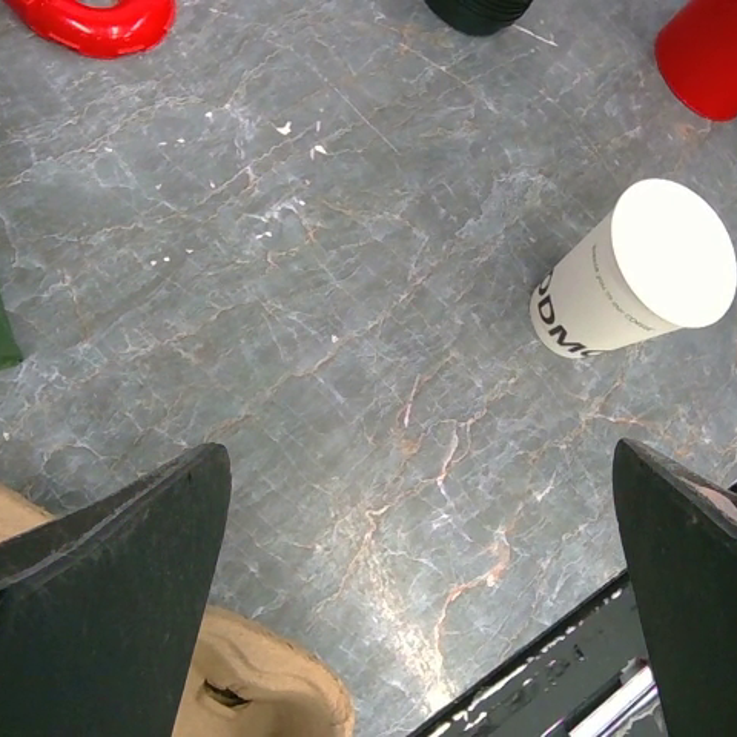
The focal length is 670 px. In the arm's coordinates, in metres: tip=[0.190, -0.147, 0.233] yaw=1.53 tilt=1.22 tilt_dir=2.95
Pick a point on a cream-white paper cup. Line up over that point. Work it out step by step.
Cream-white paper cup: at (644, 280)
Spot straight below the gripper: (263, 529)
Offset right in the picture: about 0.175 m
Offset up in the picture: about 0.125 m
Picture right, in the arm's axes = (cos(yaw), sin(yaw)) = (cos(1.53), sin(1.53)) = (0.041, 0.999)
Picture up, in the arm's axes = (-sin(yaw), cos(yaw)) = (-0.999, 0.041)
Move = offset right * picture right + offset up * picture up = 0.175 * (0.041, 0.999) + 0.125 * (-0.999, 0.041) = (-0.118, 0.180) m
New position = tip + move = (0.190, -0.147) + (-0.118, 0.180) = (0.072, 0.033) m
Length of the move = sqrt((-0.118)^2 + 0.180^2) = 0.215 m
Lined up to begin with (within 0.02 m)? 0.215 >= 0.02, so no
